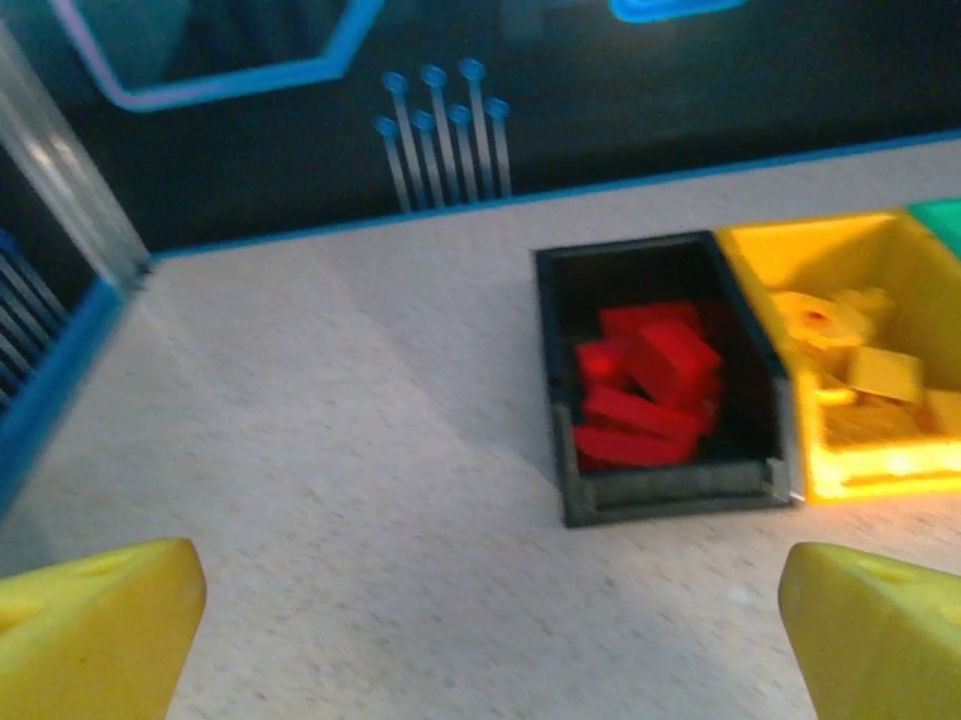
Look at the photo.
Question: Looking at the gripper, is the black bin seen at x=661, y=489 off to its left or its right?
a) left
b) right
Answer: b

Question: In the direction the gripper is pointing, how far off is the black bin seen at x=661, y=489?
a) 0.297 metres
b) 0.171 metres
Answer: b

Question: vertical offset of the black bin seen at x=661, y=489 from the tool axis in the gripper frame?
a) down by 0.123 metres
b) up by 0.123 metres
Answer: a

